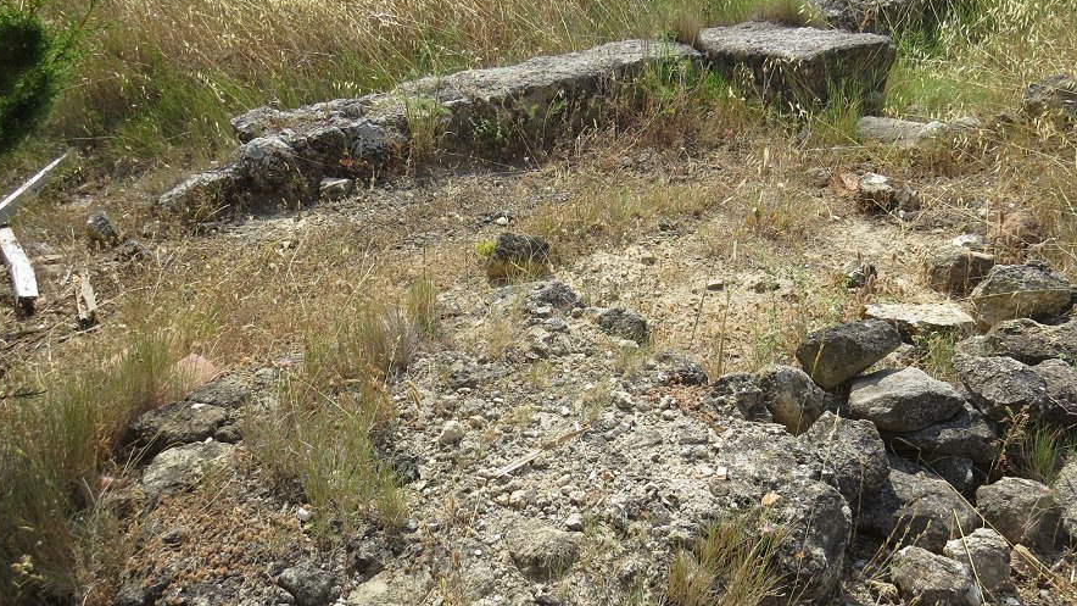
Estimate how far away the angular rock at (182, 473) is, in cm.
295.9
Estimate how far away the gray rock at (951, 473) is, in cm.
317.0
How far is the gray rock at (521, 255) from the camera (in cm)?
426.2
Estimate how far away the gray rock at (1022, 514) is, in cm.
299.2
